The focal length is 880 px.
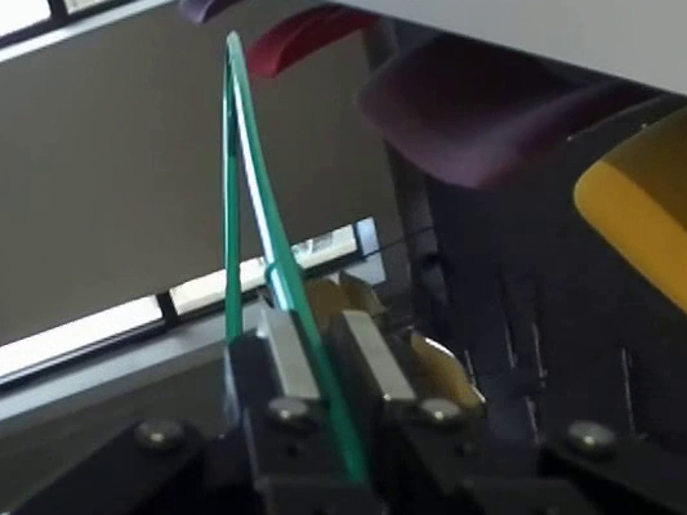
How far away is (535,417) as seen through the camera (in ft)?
11.21

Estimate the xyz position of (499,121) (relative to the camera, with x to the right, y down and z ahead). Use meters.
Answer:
(0.203, -0.185, 1.282)

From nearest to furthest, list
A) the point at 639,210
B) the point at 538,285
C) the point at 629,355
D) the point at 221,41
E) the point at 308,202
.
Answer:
the point at 639,210 → the point at 629,355 → the point at 538,285 → the point at 221,41 → the point at 308,202

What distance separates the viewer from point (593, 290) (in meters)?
2.70

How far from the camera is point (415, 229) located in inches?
153.32

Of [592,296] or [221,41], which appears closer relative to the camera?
[592,296]

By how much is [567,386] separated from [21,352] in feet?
7.52

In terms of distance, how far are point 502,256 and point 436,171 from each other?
1920 millimetres

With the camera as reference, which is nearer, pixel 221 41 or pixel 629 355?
pixel 629 355

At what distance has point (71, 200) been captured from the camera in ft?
11.18

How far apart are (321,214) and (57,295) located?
1.18m

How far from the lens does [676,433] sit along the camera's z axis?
258.4 centimetres

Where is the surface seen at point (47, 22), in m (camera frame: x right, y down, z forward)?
(-1.170, -0.944, 3.364)

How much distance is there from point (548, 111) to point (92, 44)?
2.43 meters

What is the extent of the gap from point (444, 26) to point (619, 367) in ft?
5.88

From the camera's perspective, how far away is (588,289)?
8.926ft

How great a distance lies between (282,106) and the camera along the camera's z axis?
11.864ft

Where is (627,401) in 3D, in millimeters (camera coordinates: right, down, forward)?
(776, 409, 2751)

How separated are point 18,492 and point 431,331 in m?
1.95

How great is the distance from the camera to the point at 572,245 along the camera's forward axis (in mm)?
2712

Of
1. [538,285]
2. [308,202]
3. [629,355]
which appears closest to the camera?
[629,355]

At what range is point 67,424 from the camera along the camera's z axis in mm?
3705
